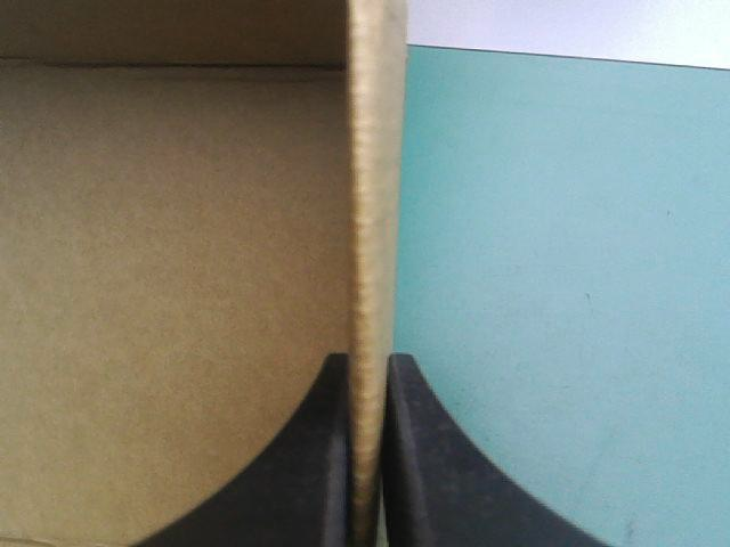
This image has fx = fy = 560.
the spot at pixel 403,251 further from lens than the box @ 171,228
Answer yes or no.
Yes.

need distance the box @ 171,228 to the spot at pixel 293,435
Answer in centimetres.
About 10.4 centimetres.

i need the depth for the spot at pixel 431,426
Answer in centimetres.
About 8.9 centimetres.

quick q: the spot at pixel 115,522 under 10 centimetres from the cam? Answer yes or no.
No.

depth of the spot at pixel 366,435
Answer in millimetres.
About 93 millimetres.

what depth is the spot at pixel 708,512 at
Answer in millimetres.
About 330 millimetres.

